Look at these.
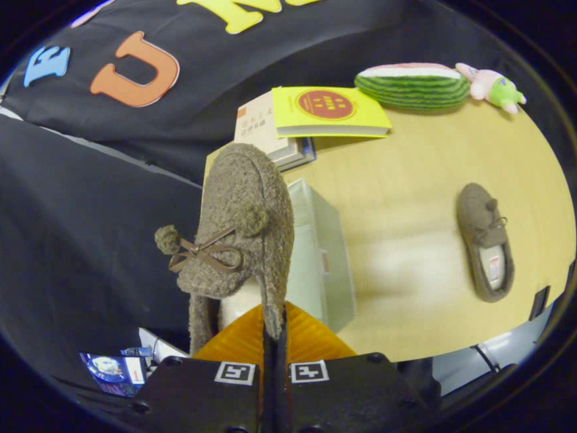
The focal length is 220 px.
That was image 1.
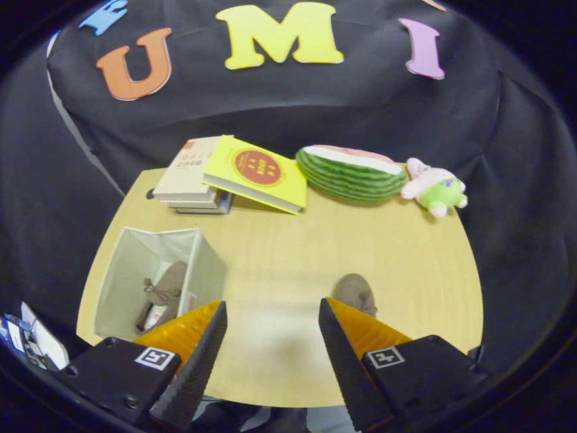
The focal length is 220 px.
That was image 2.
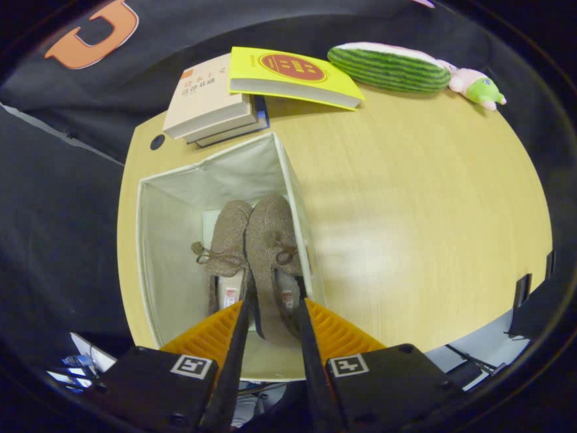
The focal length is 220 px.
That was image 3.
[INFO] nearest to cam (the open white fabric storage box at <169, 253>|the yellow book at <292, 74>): The open white fabric storage box
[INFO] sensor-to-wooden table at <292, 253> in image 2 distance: 0.496 m
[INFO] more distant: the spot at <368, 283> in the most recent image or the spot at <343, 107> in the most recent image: The spot at <343, 107> in the most recent image
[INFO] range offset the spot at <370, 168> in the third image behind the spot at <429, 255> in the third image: 0.062 m
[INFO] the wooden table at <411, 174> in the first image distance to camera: 0.406 m
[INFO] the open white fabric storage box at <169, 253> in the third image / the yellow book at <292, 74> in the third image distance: 0.406 m
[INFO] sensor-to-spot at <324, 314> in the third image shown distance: 0.122 m
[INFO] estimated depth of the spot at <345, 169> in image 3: 0.372 m
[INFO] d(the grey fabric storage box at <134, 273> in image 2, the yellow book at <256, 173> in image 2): 0.402 m
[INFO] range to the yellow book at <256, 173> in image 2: 0.528 m
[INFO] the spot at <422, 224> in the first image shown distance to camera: 0.365 m
